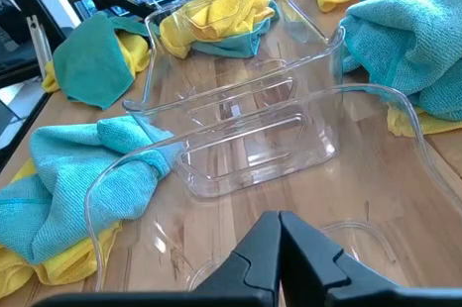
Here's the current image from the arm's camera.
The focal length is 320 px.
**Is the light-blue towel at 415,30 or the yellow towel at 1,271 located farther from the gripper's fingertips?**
the yellow towel

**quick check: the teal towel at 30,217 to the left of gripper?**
yes

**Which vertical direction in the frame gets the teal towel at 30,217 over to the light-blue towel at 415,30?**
up

